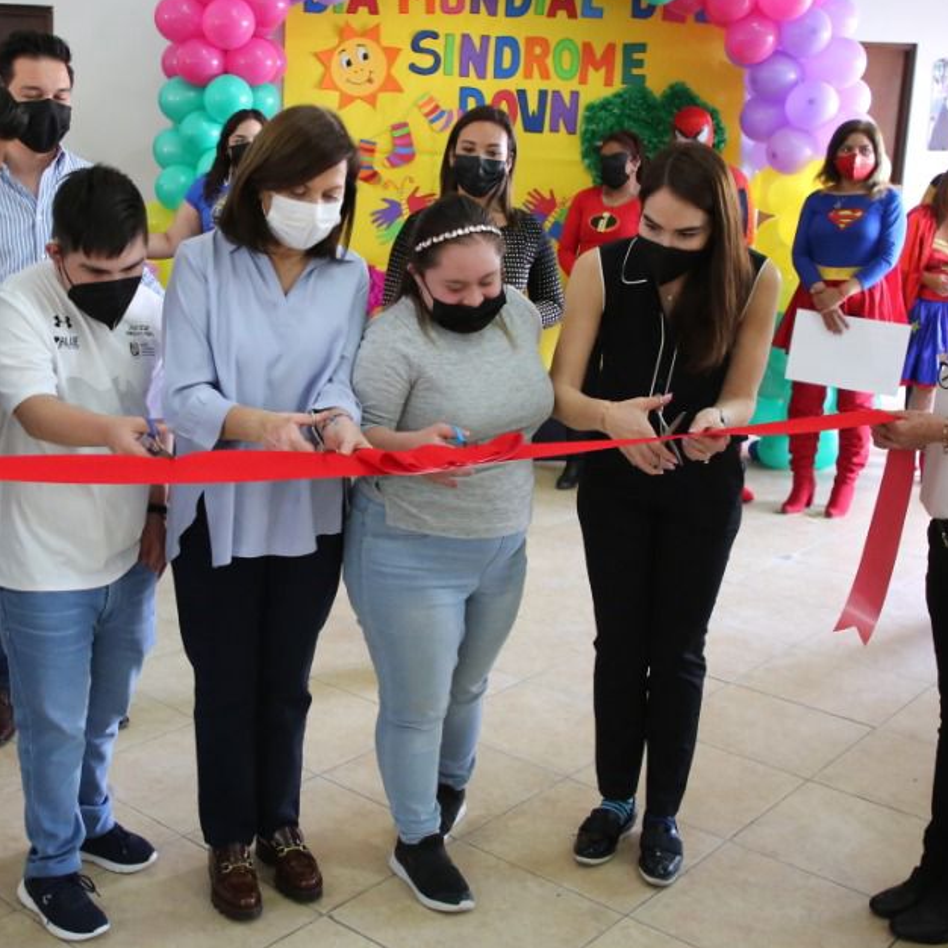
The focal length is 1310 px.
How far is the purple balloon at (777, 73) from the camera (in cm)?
619.1
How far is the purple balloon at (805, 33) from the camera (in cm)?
608.6
